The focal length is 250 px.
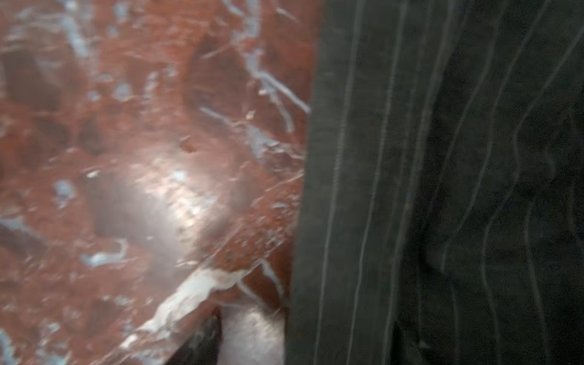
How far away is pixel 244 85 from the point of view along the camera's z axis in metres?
0.084

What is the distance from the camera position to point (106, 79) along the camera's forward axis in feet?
0.270

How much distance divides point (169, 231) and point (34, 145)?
0.050 metres

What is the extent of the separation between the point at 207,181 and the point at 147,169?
0.066 feet

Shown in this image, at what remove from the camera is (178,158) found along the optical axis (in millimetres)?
87

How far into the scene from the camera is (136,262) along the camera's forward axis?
9.2 cm

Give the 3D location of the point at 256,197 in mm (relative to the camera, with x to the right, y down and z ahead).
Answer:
(-13, 5, 90)

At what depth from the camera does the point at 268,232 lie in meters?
0.093

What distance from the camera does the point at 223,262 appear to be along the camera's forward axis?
0.307 ft

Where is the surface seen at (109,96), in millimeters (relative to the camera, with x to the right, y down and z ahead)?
(-59, -26, 83)

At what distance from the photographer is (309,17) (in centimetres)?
8.2

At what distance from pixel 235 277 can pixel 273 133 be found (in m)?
0.052

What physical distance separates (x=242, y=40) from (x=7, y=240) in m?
0.103

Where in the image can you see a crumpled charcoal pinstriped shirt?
(492, 156)

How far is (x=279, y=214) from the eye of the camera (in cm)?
9.2
